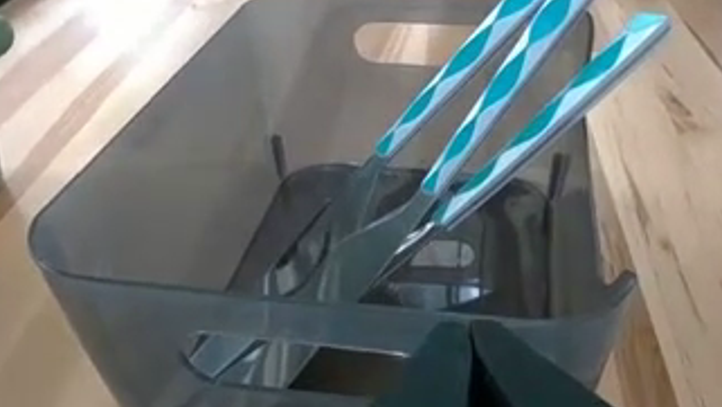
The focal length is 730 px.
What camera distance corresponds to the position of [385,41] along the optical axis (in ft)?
1.060

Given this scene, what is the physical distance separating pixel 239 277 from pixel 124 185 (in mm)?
81

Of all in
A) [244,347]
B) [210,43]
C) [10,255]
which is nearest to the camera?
[244,347]

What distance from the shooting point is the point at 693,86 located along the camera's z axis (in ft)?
1.335

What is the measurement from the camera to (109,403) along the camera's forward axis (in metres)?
0.235

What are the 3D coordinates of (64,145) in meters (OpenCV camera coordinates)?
(-0.150, -0.029, 0.379)

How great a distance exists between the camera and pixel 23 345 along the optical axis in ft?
0.852

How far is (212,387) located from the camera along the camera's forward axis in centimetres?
17.5

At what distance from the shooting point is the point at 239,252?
294 mm

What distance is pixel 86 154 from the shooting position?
1.213 feet

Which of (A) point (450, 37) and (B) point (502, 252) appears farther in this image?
(A) point (450, 37)

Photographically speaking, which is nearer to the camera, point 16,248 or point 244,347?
point 244,347

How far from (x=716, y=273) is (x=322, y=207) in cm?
16.3

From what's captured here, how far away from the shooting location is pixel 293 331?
15.7cm

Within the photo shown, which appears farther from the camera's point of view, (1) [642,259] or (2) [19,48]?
(2) [19,48]

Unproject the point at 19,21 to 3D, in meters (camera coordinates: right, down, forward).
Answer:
(-0.239, -0.127, 0.529)

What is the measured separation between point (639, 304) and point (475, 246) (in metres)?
0.068

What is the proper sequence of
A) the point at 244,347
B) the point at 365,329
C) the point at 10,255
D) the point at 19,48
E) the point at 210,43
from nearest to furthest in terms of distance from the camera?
1. the point at 365,329
2. the point at 244,347
3. the point at 210,43
4. the point at 10,255
5. the point at 19,48

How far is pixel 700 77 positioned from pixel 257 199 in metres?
0.274

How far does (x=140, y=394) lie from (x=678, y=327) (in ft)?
0.590

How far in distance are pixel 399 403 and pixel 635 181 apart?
28.4cm

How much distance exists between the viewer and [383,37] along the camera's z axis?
1.057 ft

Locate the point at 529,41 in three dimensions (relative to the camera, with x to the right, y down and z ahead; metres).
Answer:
(0.062, -0.060, 0.267)
